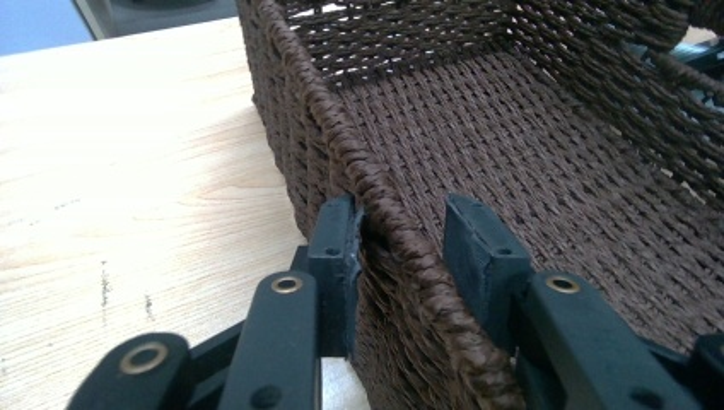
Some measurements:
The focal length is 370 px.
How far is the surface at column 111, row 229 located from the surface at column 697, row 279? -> 33.8 cm
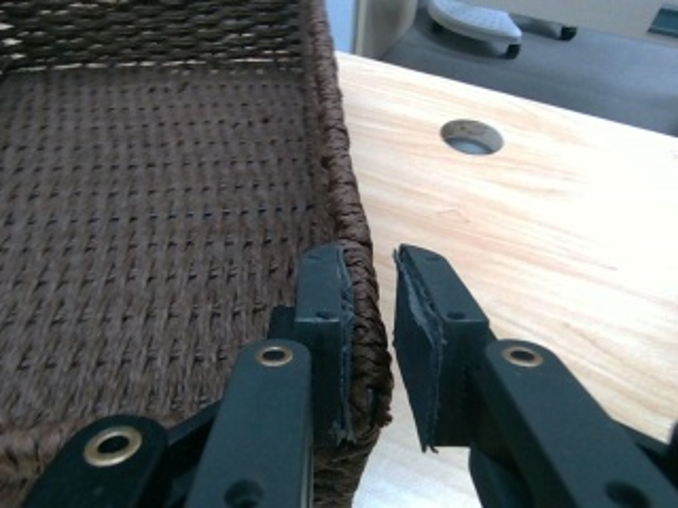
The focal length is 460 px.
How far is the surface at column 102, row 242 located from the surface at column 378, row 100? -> 25.7 cm
